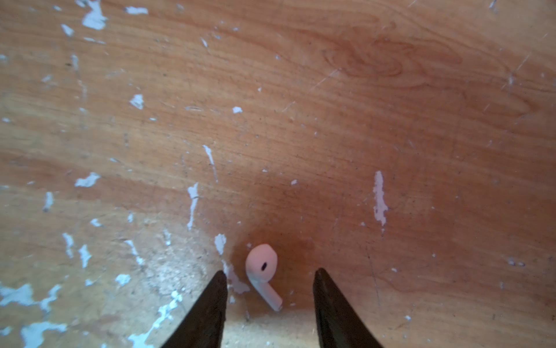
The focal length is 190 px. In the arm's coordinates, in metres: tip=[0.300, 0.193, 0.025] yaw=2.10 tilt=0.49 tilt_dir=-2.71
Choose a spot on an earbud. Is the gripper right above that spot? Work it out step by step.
Earbud: pixel (261, 262)
Where the gripper would land: (268, 270)
Offset right in the picture ≈ -0.004 m
Offset up in the picture ≈ 0.003 m
Picture right, in the arm's axes = (cos(yaw), sin(yaw)) = (cos(2.10), sin(2.10)) = (-0.505, 0.863)
Picture up, in the arm's axes = (-sin(yaw), cos(yaw)) = (-0.863, -0.505)
Move = offset right × picture right + offset up × picture up = -0.004 × (-0.505, 0.863) + 0.003 × (-0.863, -0.505) = (-0.001, -0.005) m
Target = tip + move = (0.300, 0.193) + (-0.001, -0.005) = (0.299, 0.188) m
Distance to move = √((-0.001)² + (-0.005)²) = 0.005 m
Lined up (within 0.02 m)? 0.005 < 0.02, so yes
